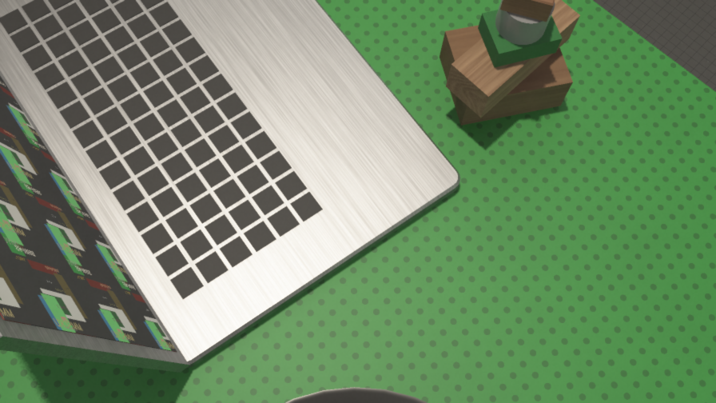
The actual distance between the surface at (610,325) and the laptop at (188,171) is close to 12 inches.
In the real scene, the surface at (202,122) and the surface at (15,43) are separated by 6 inches, point to point.
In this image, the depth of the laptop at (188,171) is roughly 23 inches.
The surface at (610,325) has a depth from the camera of 22 inches.
